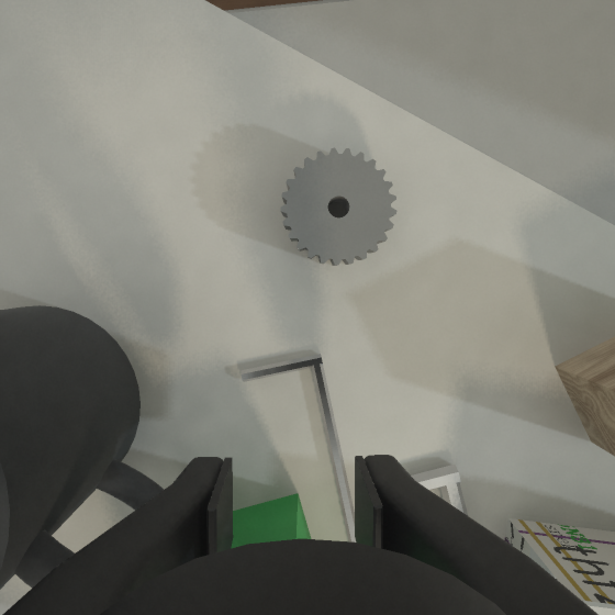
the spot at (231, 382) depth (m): 0.19
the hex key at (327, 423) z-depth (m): 0.19
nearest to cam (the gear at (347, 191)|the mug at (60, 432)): mug
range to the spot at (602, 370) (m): 0.17
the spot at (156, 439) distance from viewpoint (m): 0.19
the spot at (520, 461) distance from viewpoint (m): 0.19
